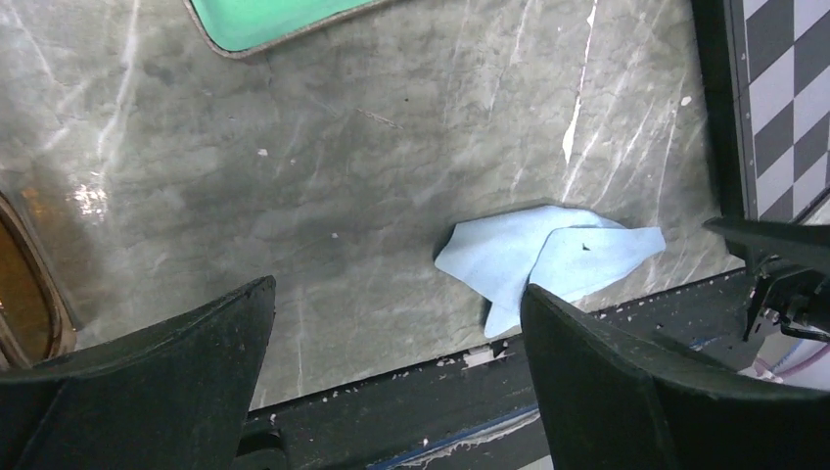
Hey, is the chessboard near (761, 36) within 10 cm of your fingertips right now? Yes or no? No.
